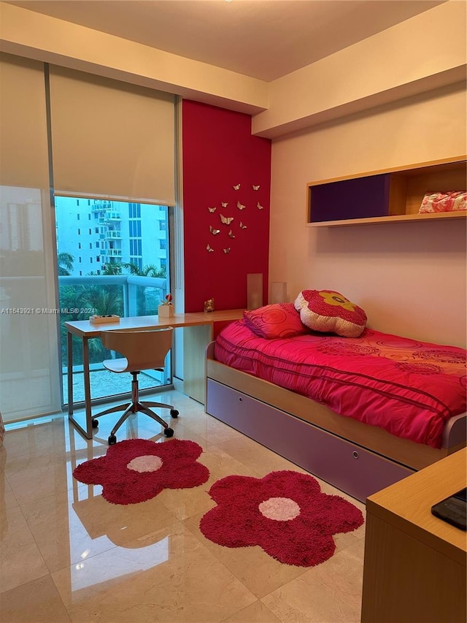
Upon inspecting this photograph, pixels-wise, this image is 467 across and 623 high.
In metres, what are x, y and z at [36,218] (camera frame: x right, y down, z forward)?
(-1.52, -0.72, 3.28)

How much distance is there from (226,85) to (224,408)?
2798 millimetres

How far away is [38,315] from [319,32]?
9.83 feet

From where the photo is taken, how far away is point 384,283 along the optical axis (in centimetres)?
352

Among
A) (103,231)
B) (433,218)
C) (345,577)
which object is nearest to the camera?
(345,577)

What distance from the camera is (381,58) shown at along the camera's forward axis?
121 inches

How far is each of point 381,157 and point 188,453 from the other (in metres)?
2.73

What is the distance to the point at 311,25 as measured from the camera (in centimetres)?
299

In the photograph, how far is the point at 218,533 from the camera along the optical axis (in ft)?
6.81

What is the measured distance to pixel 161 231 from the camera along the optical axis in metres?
4.10

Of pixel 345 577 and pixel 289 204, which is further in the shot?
pixel 289 204

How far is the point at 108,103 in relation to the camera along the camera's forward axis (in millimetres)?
3521

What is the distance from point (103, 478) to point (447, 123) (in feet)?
10.8

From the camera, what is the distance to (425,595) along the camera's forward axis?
86cm

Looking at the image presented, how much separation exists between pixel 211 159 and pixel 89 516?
318 centimetres

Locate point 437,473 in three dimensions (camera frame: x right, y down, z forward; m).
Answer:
(0.50, 0.40, 1.04)

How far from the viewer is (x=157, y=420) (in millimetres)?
3227

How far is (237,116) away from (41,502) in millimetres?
3656

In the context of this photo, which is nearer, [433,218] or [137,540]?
[137,540]

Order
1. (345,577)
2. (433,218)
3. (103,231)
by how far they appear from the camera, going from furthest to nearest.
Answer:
1. (103,231)
2. (433,218)
3. (345,577)

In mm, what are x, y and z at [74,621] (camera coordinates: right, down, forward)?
(-592, 1152, 1585)

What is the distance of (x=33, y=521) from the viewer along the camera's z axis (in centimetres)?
217

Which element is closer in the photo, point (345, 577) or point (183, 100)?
point (345, 577)
